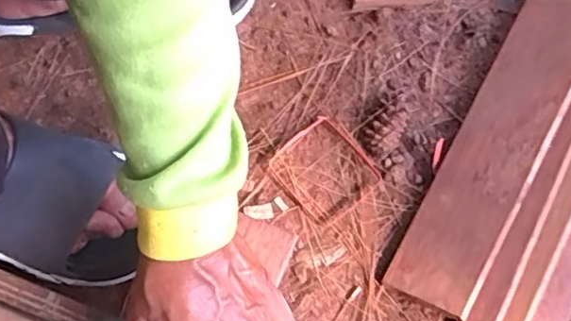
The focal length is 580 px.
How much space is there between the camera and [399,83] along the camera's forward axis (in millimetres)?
508

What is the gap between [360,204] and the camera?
47.5cm

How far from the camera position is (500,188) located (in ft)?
1.462

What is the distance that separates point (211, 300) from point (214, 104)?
11.1cm

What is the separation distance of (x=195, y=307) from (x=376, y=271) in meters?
0.189

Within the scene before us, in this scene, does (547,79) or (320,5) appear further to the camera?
(320,5)

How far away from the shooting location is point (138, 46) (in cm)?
25.2

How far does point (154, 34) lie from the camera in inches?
9.85

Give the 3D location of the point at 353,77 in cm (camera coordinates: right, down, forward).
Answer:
(5.5, -6.9, 50.0)

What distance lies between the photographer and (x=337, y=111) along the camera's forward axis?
1.609 ft

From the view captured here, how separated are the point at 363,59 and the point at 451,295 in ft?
0.681

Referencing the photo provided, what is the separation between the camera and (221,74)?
281 mm

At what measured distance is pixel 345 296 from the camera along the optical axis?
0.453 metres

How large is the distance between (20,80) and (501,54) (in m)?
0.407

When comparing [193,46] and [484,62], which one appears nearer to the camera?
[193,46]

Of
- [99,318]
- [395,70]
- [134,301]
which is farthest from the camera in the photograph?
[395,70]

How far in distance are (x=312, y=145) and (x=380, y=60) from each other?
3.87 inches

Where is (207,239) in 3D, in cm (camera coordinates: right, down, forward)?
(-4.4, 4.3, 31.5)

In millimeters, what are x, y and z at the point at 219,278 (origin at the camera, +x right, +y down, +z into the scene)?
(-38, 67, 322)

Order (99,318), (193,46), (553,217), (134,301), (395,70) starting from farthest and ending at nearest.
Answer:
(395,70)
(553,217)
(99,318)
(134,301)
(193,46)

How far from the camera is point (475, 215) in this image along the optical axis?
1.461 ft

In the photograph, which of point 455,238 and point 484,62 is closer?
point 455,238

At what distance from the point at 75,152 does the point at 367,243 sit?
0.235 metres
